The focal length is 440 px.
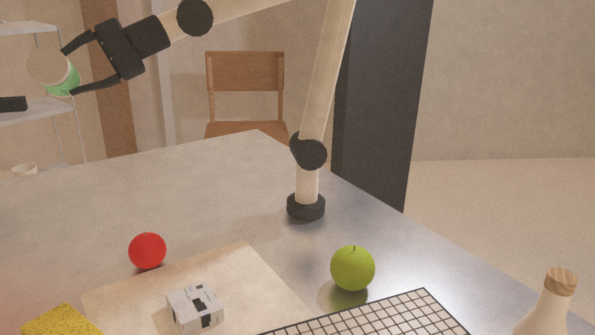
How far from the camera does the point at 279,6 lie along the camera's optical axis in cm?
262.5

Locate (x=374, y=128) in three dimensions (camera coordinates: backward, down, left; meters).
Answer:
(-1.916, -0.171, -0.341)

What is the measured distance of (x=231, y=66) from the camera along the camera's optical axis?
91.85 inches

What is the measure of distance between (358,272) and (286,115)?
7.332ft

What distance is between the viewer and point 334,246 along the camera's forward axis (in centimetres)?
92.0

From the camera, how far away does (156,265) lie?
0.831 meters

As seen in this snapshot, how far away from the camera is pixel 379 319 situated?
0.713 metres

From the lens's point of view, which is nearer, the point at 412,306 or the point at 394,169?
the point at 412,306

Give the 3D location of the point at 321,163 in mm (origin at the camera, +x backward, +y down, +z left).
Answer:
(-961, -10, -52)

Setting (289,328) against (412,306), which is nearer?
(289,328)

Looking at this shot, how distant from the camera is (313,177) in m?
0.987

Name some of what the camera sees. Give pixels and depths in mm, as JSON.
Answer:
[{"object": "bottle", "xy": [53, 71], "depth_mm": 742}, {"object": "box", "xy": [194, 308], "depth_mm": 710}]

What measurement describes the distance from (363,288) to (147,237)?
413 millimetres

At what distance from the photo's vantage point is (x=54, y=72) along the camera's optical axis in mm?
742

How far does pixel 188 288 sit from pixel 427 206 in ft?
6.721

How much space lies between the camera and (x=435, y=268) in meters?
0.862

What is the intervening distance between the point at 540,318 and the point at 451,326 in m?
0.218

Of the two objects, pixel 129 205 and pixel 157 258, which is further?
pixel 129 205
